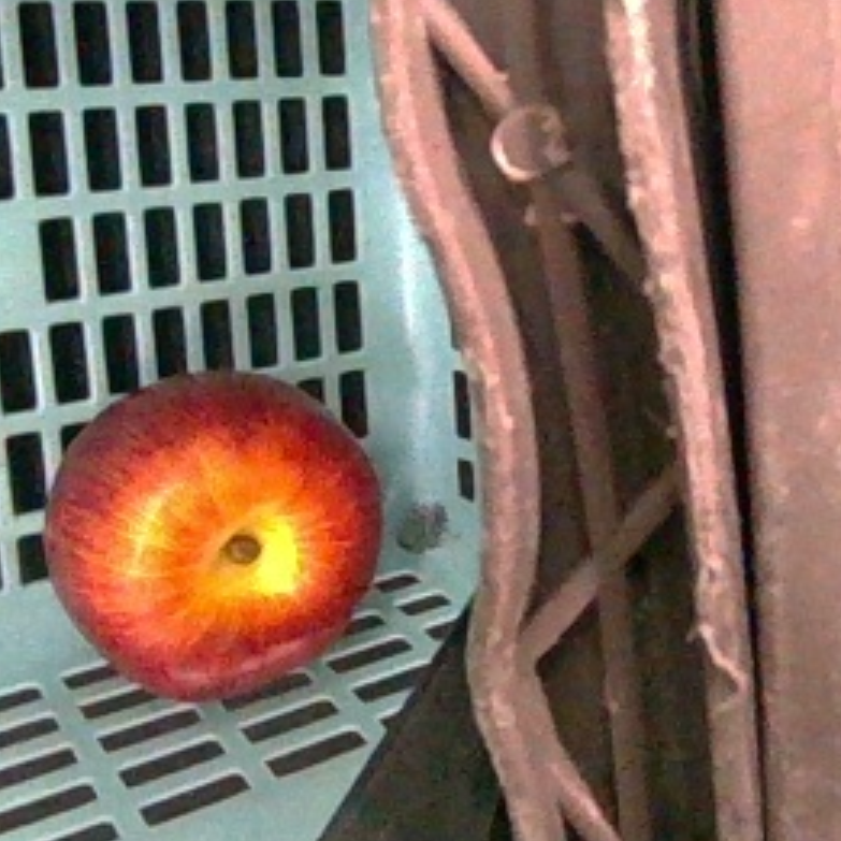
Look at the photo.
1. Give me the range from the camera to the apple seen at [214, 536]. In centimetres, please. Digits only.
30.8
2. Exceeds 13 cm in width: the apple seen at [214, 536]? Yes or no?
no
